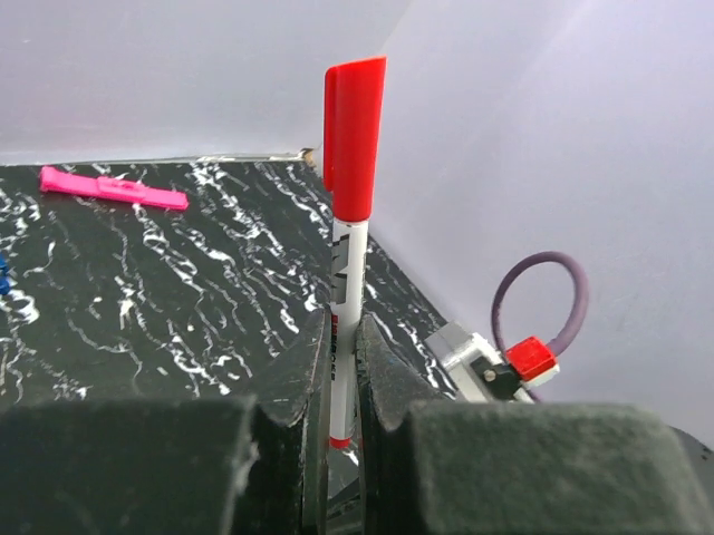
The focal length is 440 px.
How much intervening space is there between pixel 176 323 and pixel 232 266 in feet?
0.39

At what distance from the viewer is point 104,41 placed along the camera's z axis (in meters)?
0.46

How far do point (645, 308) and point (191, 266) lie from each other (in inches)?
24.09

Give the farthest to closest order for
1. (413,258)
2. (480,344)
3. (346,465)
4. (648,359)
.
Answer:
1. (413,258)
2. (648,359)
3. (346,465)
4. (480,344)

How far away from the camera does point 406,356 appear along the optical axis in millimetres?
611

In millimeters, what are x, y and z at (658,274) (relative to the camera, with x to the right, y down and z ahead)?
(425, 6, 595)

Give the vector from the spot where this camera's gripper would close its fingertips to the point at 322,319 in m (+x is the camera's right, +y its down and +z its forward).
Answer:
(-0.006, -0.004, -0.013)

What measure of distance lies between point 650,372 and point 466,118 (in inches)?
18.47

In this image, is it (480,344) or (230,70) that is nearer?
(480,344)

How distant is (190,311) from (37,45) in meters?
0.30

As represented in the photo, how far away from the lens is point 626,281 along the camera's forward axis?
0.62m

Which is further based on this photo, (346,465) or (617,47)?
(617,47)

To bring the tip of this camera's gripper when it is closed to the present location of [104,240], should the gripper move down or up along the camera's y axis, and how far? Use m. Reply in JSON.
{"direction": "up", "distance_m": 0.051}

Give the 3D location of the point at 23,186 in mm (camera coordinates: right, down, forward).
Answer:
(-342, -88, 455)

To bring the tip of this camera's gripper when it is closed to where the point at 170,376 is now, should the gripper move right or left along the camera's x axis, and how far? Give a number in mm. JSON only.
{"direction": "left", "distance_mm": 164}

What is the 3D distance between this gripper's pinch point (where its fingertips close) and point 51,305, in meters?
0.36

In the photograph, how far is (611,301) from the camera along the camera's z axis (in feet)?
2.08

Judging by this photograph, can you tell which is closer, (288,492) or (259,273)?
(288,492)

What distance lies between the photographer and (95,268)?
17.22 inches

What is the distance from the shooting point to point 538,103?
643 mm

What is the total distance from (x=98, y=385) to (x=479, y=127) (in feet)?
2.05

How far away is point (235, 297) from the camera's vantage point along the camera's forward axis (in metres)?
0.51

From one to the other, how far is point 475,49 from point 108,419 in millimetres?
770

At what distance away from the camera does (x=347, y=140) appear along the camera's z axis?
0.11m

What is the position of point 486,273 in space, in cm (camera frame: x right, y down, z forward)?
(23.0, 0.6, 73.2)

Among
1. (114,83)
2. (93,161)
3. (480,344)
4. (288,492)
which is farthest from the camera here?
(93,161)

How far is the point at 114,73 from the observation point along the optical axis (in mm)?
494
